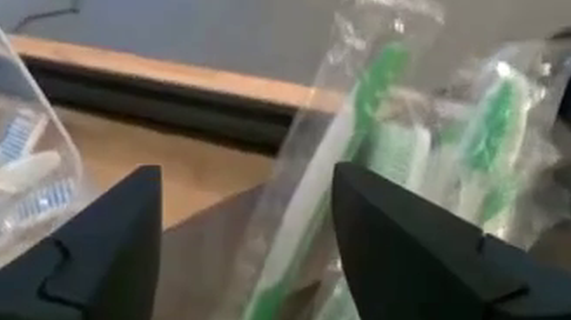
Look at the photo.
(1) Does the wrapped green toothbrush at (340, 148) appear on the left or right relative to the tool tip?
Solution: Right.
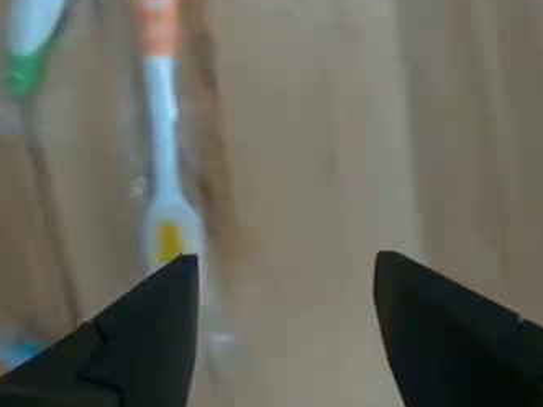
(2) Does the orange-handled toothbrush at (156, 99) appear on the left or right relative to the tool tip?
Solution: Left.
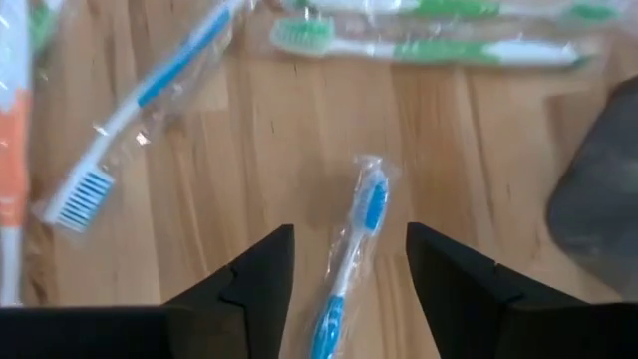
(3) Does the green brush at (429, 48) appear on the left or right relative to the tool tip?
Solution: Right.
